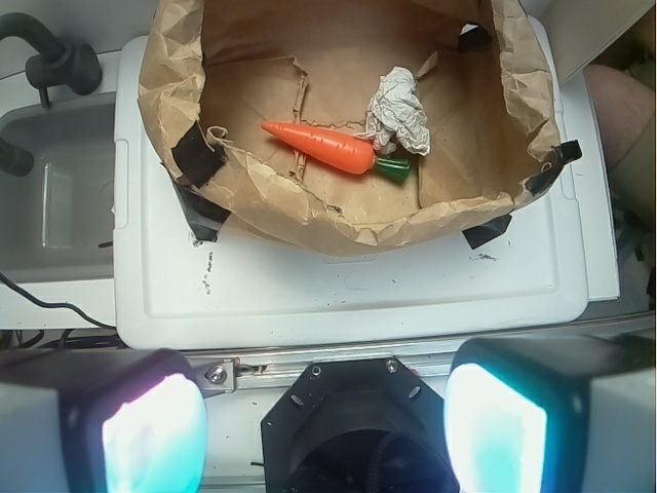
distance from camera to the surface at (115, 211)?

292 millimeters

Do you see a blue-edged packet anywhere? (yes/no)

no

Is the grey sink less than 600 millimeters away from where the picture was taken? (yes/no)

yes

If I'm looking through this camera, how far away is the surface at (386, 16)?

284 millimeters

